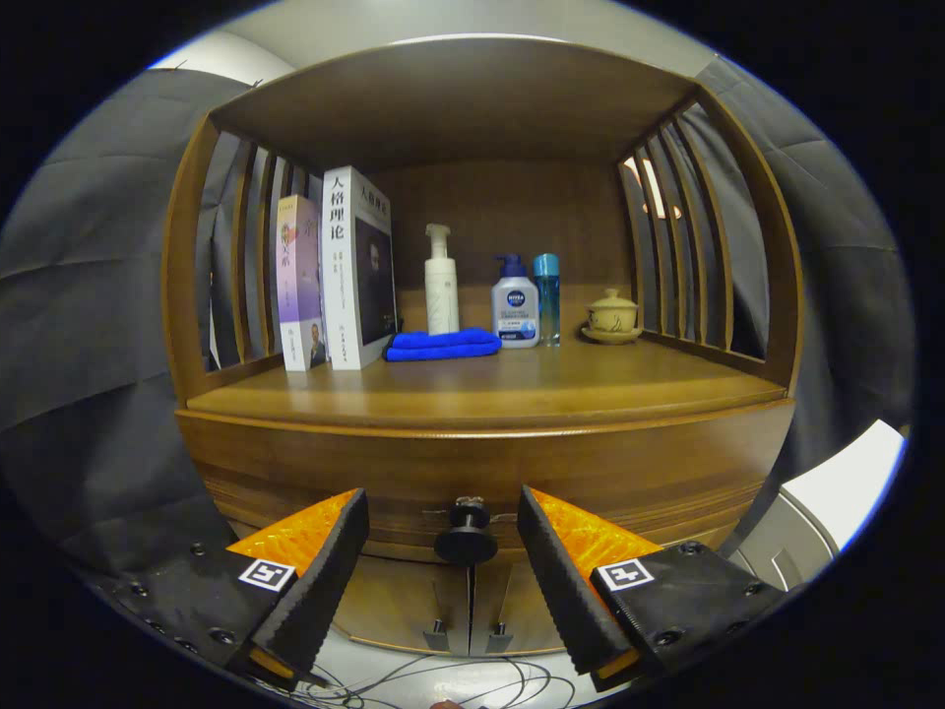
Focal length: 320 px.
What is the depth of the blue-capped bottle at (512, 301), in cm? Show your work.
Actual size ~ 6.1 cm
Endpoints: (491, 302), (538, 301)
Size in the image = sqrt((538 - 491)**2 + (302 - 301)**2) = 47 px
Depth = focal length * actual size / size in the image = 320 * 6.1 / 47 = 41.5 cm
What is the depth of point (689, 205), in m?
0.251
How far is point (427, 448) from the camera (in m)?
0.188
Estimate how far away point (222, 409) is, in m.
0.218
